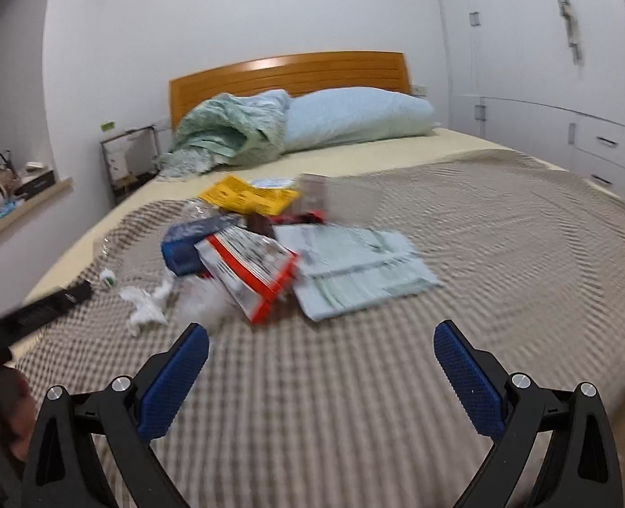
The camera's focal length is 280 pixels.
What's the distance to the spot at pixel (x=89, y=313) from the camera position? 327 millimetres
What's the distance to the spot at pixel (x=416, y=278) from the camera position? 321 millimetres
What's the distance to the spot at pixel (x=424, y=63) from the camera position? 1726 millimetres
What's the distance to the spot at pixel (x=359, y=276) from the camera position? 310 millimetres
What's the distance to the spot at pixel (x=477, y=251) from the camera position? 365 millimetres
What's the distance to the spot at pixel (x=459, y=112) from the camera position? 1824 millimetres
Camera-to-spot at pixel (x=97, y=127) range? 1389 millimetres
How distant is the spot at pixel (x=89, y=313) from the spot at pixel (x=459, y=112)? 2494 millimetres
